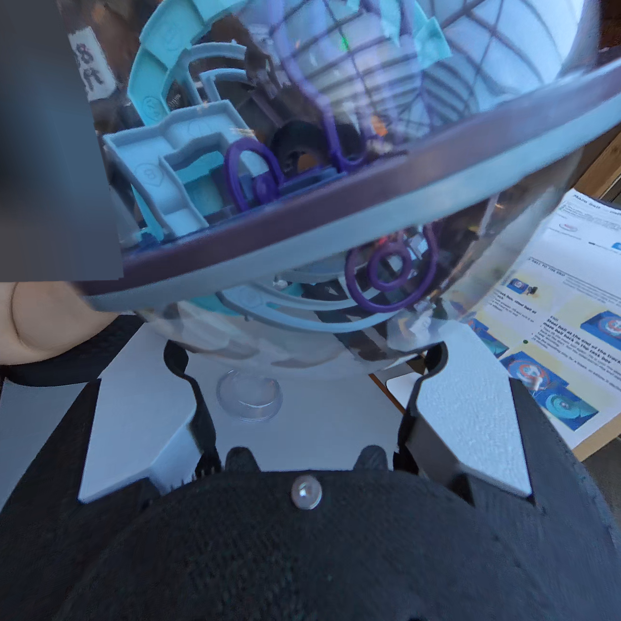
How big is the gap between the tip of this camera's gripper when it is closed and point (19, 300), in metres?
0.35

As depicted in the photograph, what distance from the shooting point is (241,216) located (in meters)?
0.05

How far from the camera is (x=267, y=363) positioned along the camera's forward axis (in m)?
0.09

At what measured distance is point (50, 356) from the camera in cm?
33.3

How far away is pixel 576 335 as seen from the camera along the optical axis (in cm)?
40.6

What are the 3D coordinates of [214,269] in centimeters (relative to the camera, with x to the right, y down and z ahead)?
(-1.7, -0.7, 4.6)

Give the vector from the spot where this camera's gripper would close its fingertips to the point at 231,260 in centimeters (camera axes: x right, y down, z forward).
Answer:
(-1.2, 0.5, -10.8)

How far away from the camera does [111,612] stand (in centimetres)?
3.7

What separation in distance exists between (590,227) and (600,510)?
0.63 meters

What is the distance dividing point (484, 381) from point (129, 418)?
0.10 meters

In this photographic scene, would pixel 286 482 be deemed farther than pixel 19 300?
No

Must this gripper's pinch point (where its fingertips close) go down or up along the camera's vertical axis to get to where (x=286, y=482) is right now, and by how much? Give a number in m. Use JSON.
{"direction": "down", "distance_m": 0.047}

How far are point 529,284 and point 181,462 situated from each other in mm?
579

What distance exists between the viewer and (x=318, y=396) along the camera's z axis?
0.50 meters

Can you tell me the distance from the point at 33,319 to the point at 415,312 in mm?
416

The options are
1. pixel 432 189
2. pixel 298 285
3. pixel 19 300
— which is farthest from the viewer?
pixel 19 300

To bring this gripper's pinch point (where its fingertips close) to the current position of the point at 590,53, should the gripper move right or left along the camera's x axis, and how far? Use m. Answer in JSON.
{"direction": "right", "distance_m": 0.061}

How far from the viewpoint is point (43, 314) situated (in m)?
0.30

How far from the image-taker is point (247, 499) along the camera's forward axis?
0.161 ft

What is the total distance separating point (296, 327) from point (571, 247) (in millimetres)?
599

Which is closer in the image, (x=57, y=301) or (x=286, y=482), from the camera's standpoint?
(x=286, y=482)

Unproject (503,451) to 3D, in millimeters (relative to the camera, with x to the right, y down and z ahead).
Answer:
(45, 33, 60)

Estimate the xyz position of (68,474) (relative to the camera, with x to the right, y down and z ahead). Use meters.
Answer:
(-0.053, 0.036, 0.057)

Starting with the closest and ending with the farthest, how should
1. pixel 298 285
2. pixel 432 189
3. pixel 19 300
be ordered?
pixel 432 189 → pixel 298 285 → pixel 19 300

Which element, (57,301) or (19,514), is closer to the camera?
(19,514)

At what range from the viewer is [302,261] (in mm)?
45

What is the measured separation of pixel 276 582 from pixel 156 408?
0.05 metres
